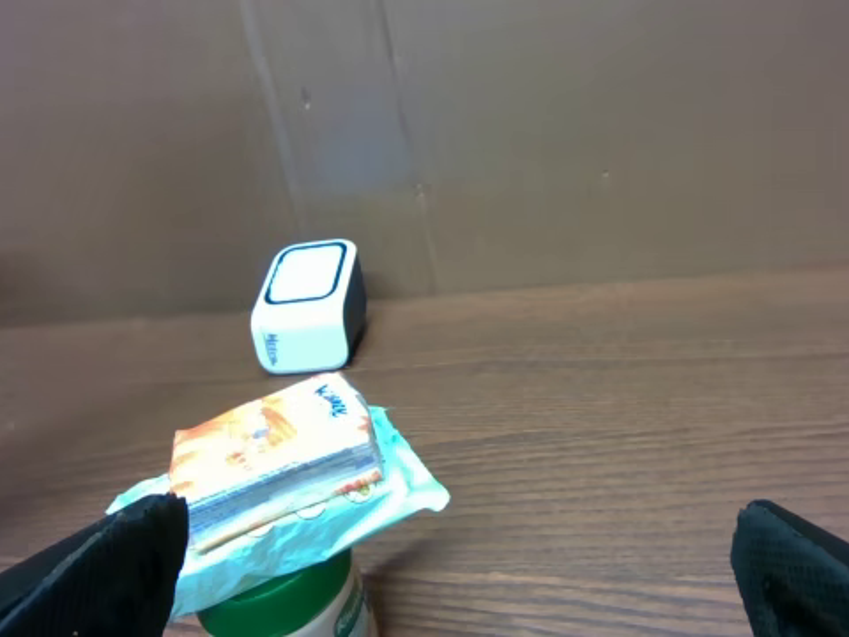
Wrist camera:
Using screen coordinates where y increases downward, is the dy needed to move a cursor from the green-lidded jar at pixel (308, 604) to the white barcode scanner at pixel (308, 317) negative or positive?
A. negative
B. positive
A. negative
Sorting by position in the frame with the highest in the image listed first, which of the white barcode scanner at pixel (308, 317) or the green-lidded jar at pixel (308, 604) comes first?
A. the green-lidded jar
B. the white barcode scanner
B. the white barcode scanner
